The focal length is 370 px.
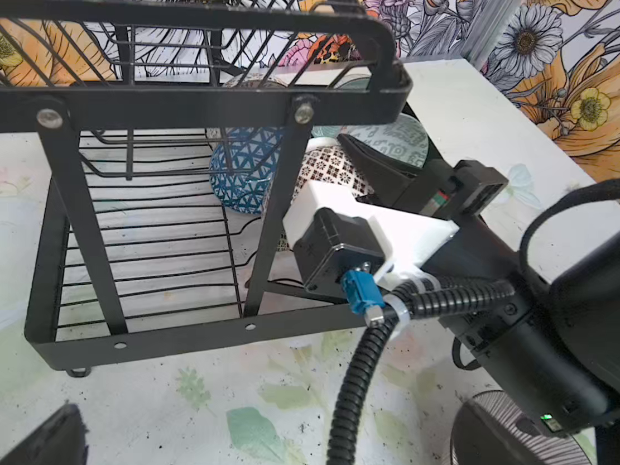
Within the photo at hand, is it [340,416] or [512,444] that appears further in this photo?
[340,416]

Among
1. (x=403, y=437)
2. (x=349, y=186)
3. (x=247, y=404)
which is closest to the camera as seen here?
(x=349, y=186)

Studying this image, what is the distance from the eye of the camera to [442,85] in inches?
27.29

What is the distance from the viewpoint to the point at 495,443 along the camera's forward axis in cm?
8.8

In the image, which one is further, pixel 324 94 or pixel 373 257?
pixel 373 257

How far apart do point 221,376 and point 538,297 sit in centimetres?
24.0

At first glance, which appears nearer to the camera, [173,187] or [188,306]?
[188,306]

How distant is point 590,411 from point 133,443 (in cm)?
28.6

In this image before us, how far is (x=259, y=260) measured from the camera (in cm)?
23.6

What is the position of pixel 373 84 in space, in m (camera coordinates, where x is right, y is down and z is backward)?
(0.026, -0.060, -0.161)

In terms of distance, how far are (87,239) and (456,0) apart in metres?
0.77

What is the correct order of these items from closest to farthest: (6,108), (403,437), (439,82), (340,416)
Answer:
1. (6,108)
2. (340,416)
3. (403,437)
4. (439,82)

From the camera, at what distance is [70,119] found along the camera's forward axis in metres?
0.12

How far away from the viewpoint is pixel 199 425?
29.9cm

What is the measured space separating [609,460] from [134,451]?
29.0 centimetres

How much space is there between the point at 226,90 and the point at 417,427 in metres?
0.32

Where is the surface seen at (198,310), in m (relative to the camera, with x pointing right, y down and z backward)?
(-0.106, 0.067, -0.345)

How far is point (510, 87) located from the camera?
78.5 cm

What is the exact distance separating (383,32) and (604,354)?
0.508 ft

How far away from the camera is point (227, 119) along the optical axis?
0.15m

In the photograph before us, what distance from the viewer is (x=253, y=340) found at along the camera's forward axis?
321 millimetres

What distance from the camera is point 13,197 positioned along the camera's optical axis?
36.0 centimetres

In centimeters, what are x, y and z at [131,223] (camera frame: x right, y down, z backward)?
(-18.8, -1.0, -37.5)
